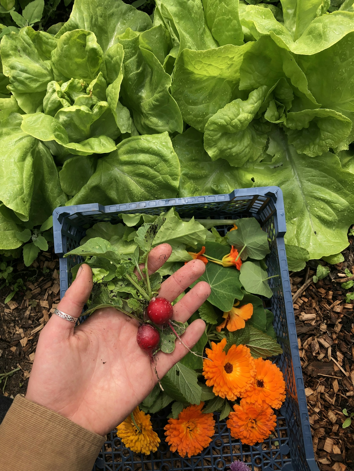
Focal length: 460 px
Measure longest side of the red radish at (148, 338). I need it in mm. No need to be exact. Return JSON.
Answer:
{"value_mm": 35}
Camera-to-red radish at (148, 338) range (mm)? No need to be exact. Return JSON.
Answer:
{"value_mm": 433}
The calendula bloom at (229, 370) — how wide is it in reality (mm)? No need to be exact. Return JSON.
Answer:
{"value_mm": 61}
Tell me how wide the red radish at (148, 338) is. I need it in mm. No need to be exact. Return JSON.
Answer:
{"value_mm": 22}
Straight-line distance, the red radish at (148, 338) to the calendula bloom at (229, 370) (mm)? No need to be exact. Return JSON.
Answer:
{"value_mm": 112}
